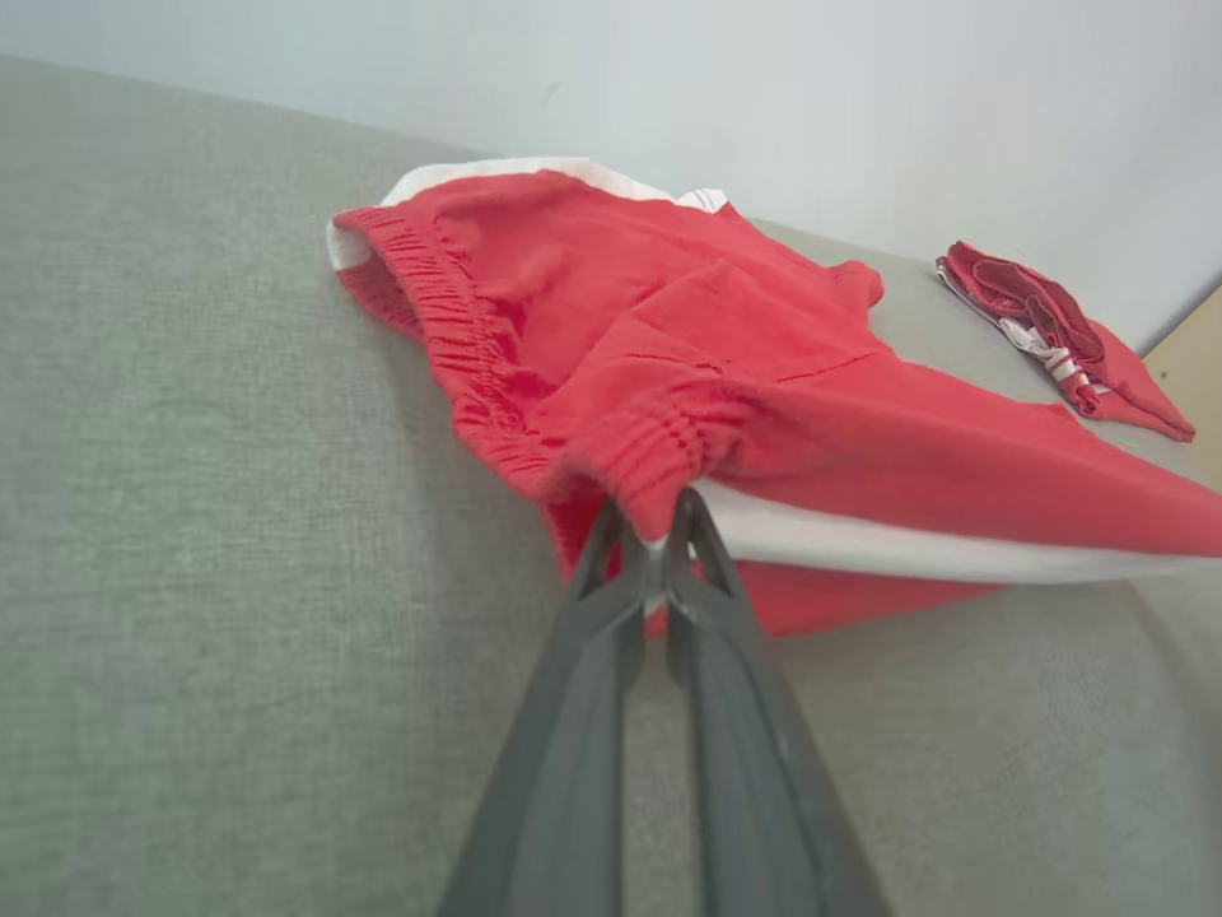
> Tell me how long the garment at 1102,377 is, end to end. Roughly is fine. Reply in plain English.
It's about 21 centimeters long.
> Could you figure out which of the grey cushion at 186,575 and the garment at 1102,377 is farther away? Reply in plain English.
The garment is farther.
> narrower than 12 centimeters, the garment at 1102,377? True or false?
True
